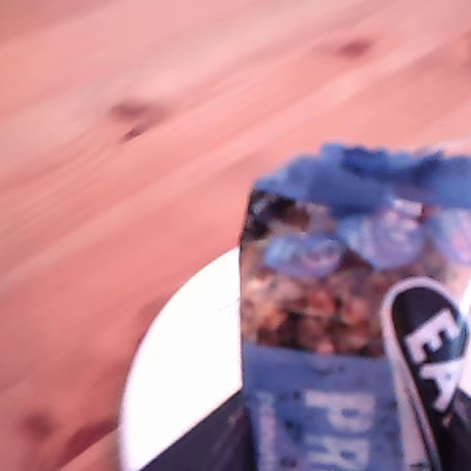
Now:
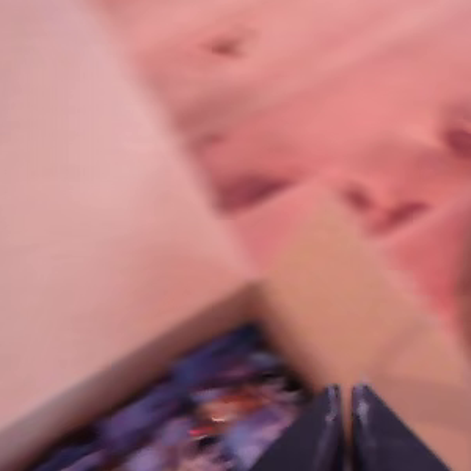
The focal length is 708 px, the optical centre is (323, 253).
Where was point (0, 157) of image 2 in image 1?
out of view
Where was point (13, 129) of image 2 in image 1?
out of view
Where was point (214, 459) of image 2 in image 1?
out of view
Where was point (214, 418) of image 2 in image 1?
out of view
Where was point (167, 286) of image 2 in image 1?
out of view
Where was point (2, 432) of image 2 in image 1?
out of view
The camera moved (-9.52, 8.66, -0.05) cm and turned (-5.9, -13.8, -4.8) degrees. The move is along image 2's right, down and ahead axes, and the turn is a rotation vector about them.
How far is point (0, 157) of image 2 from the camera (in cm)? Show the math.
In image 1: out of view, so can't triangulate
Estimated depth ≈ 21.7 cm
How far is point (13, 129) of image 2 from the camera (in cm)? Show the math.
In image 1: out of view, so can't triangulate
Estimated depth ≈ 21.7 cm
